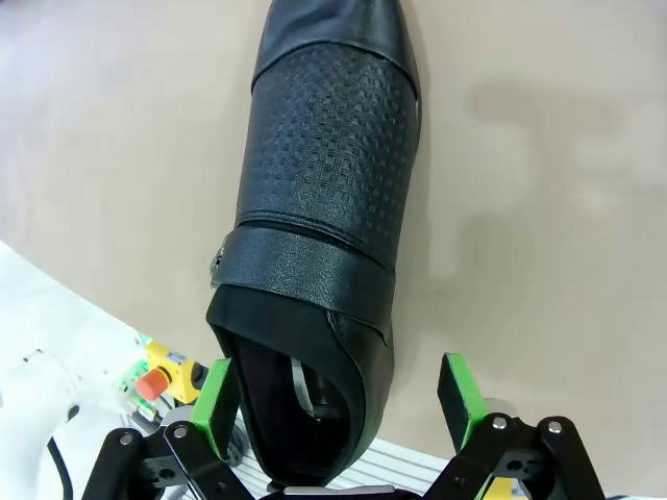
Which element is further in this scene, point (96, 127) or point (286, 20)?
point (96, 127)

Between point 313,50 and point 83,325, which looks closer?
point 313,50

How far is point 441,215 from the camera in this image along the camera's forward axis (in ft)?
0.616

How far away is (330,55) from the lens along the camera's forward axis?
5.41 inches

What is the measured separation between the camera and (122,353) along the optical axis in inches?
20.48

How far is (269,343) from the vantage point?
0.124 meters

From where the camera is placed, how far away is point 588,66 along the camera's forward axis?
132 millimetres

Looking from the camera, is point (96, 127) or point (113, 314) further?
point (113, 314)

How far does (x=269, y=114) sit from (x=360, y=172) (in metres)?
0.046

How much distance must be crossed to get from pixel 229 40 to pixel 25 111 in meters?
0.315

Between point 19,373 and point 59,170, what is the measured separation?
0.322m

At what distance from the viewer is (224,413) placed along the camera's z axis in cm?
11.5

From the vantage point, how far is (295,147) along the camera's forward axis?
0.447 feet

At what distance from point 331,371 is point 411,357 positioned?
11.2 centimetres

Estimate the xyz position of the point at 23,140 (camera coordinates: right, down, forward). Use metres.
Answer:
(-0.365, -0.139, 0.326)

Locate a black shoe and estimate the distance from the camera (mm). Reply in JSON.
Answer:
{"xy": [314, 208], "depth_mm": 132}

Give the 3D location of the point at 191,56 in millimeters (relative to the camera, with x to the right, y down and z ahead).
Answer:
(-90, -129, 209)

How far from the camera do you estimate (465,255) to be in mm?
190
